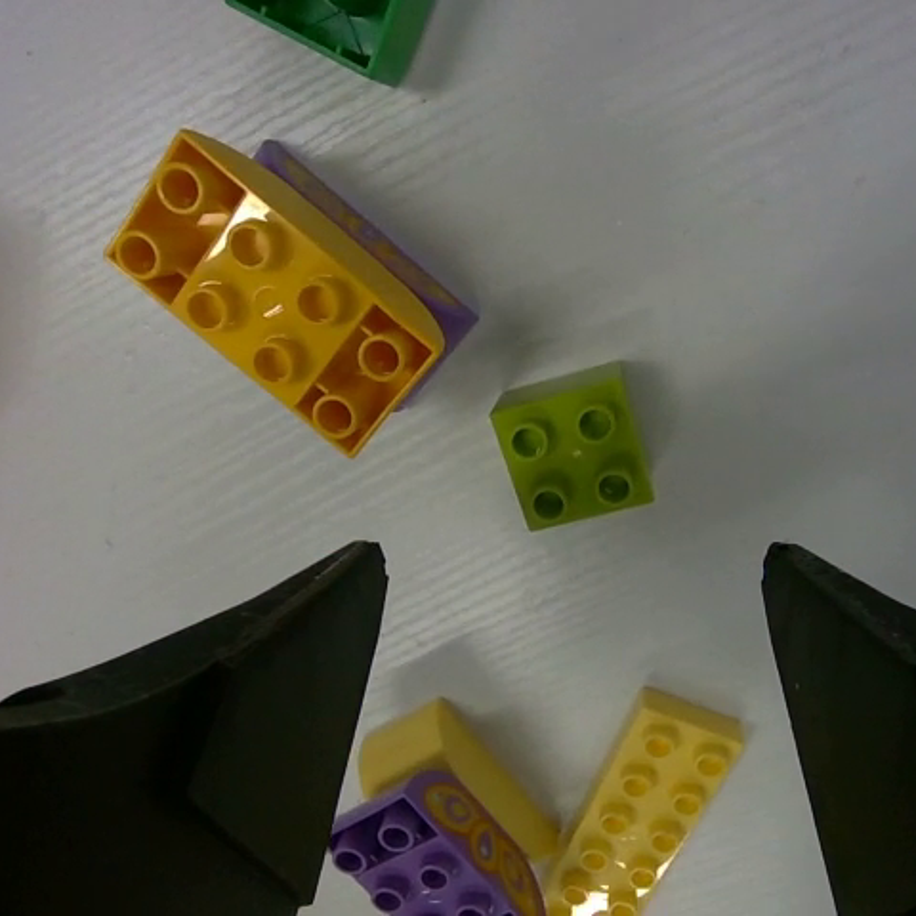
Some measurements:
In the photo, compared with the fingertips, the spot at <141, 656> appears lower.
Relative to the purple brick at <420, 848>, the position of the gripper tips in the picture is higher.
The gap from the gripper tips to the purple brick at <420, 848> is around 102 millimetres.
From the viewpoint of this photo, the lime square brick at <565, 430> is 174 millimetres away.
